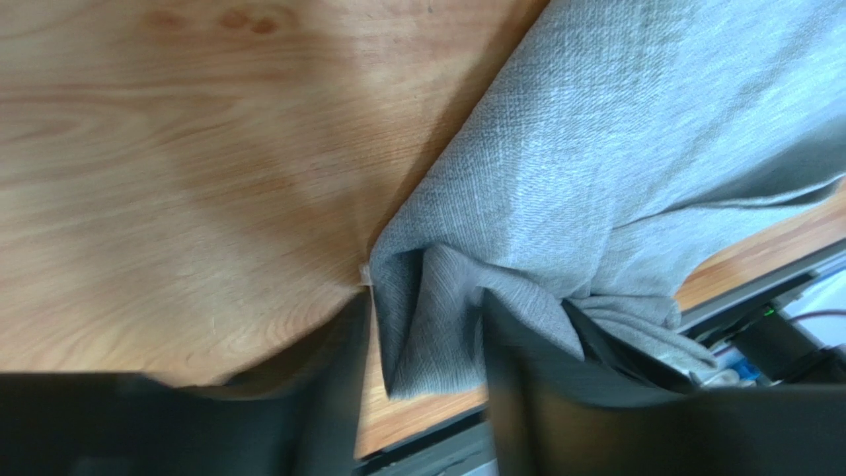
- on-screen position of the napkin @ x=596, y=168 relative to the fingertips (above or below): above
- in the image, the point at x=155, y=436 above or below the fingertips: below
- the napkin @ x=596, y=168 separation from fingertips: 7.3 cm
